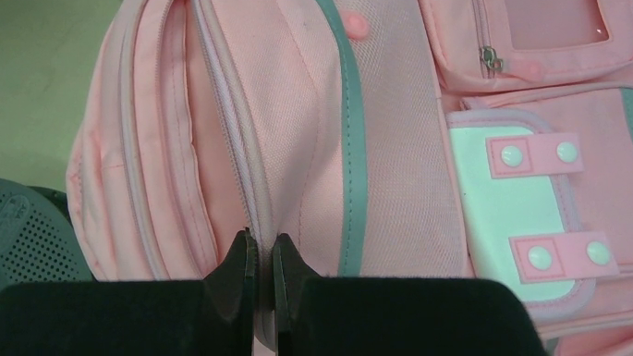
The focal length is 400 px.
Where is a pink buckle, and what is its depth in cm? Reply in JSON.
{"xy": [565, 256], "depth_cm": 22.5}
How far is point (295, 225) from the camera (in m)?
0.165
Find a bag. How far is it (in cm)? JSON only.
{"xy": [374, 83], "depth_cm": 21.3}
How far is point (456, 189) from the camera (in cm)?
22.1
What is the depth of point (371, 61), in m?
0.213
